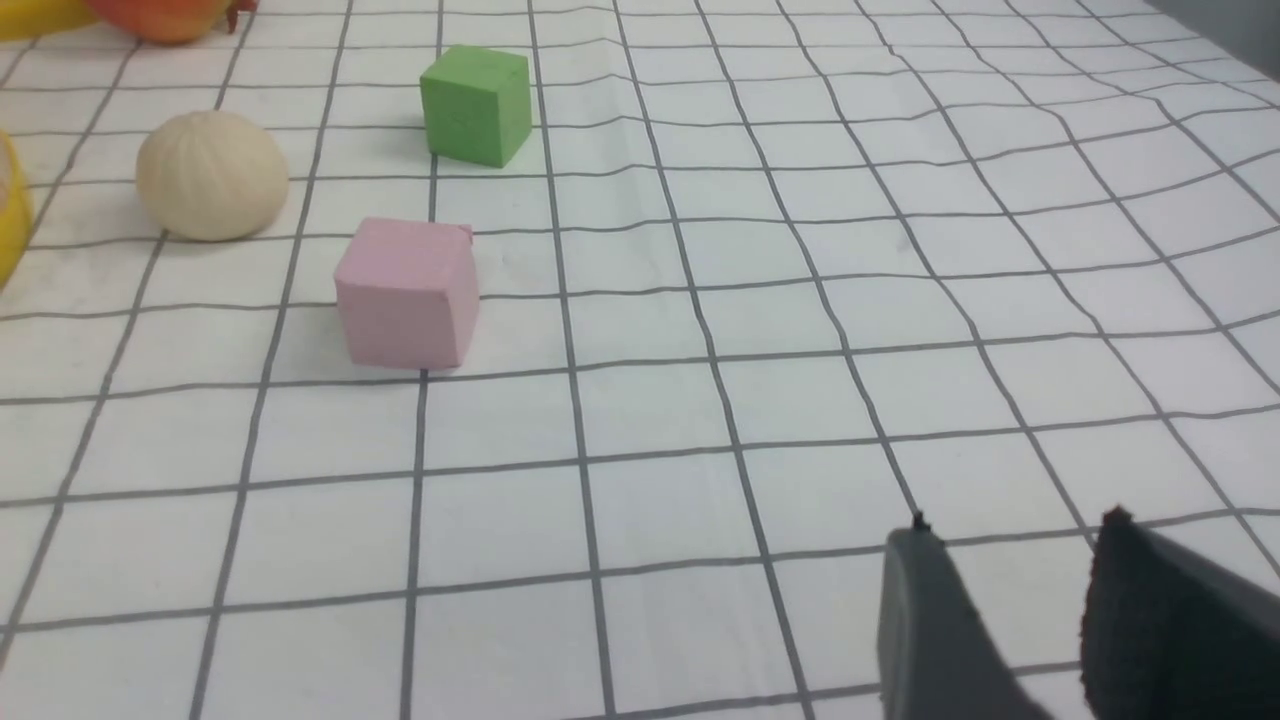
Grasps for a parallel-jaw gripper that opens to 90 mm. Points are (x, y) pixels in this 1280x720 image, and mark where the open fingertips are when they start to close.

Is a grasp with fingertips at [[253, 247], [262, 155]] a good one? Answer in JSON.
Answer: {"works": true}

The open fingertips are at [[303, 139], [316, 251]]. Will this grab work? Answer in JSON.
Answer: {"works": false, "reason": "slips"}

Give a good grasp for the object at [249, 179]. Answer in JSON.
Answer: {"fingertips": [[113, 239], [327, 173]]}

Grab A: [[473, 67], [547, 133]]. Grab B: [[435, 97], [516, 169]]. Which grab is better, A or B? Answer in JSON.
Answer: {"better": "B", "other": "slips"}

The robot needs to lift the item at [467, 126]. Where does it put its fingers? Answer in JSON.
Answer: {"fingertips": [[408, 109], [549, 156]]}

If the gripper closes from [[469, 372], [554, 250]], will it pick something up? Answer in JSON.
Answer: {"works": false, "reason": "slips"}

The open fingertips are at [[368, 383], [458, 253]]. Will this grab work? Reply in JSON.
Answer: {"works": true}

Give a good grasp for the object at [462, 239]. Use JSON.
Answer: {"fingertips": [[327, 308], [507, 320]]}

